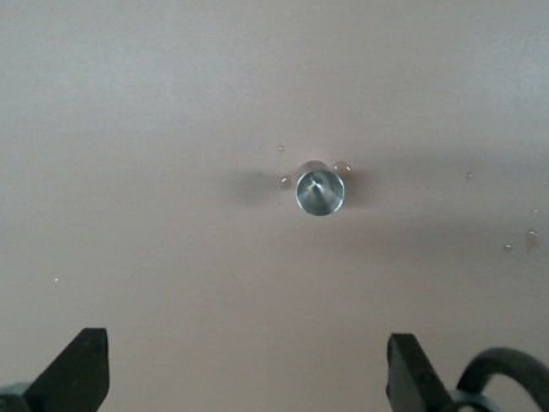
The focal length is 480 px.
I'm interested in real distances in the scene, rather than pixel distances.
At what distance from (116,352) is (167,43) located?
0.403 m

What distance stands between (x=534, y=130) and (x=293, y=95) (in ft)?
0.975

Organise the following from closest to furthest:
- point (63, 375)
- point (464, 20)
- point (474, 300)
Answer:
point (63, 375) → point (464, 20) → point (474, 300)

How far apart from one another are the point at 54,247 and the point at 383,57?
0.475 metres

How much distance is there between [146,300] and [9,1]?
40.4 centimetres

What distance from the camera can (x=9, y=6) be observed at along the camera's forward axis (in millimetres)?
560

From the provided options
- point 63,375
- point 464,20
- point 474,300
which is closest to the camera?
point 63,375

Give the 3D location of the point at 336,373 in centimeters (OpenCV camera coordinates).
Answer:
(8.1, 21.8, 64.0)

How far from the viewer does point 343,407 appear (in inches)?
25.55

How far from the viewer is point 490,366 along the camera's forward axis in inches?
23.53

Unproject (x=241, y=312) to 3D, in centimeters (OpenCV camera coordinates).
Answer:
(-4.3, 13.7, 62.7)

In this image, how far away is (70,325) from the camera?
639 millimetres

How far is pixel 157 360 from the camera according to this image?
644mm

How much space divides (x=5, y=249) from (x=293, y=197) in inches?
14.84

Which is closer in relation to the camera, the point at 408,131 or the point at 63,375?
the point at 63,375

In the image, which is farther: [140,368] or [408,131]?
[140,368]

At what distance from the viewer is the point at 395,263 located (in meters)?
0.608

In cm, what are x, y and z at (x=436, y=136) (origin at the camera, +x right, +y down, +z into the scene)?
(19.7, -8.5, 57.5)

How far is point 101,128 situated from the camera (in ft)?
1.923

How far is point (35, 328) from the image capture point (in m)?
0.641

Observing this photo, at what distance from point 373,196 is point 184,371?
0.338 meters

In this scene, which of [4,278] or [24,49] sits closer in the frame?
[24,49]

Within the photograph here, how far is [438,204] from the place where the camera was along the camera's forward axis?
0.592 m
